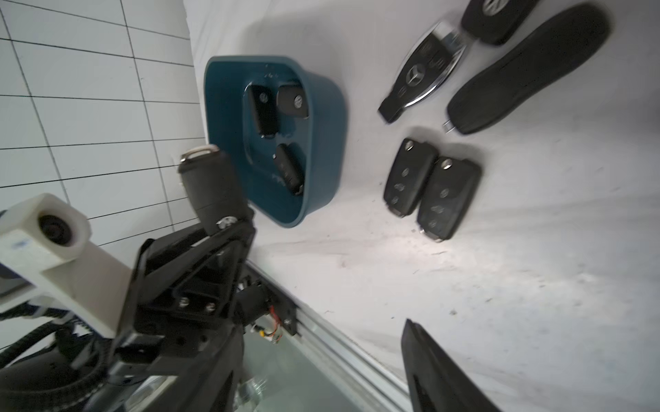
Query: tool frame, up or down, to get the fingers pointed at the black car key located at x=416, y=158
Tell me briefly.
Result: You'd move up.
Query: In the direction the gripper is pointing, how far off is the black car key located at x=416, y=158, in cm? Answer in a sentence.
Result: For the fingertips to be even with the black car key located at x=416, y=158, the arm must advance 12.9 cm.
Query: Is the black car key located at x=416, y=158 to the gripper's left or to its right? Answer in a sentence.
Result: The black car key located at x=416, y=158 is positioned to the gripper's right.
